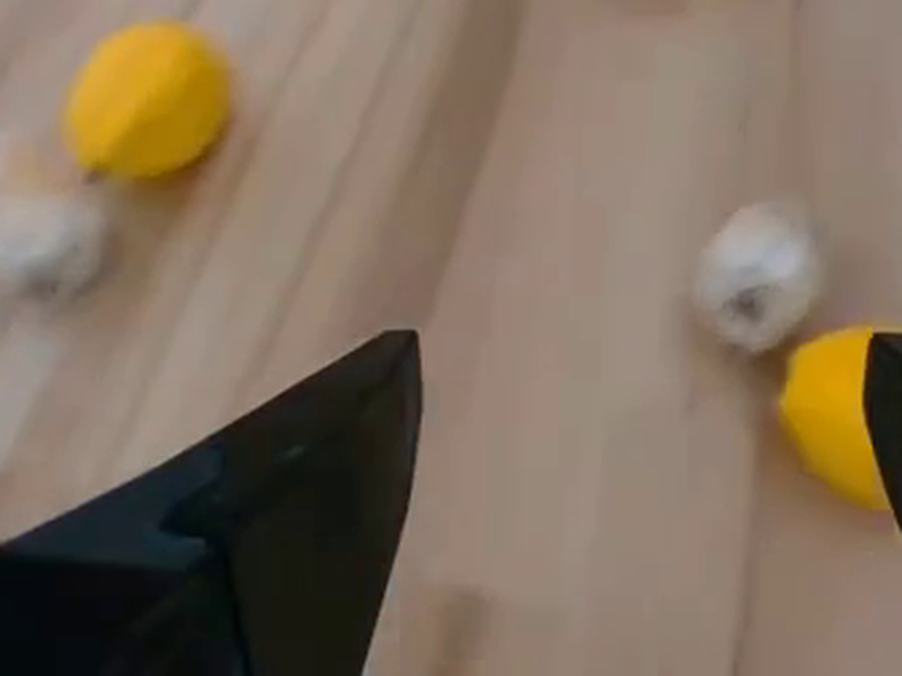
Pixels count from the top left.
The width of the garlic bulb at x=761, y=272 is 43 mm.
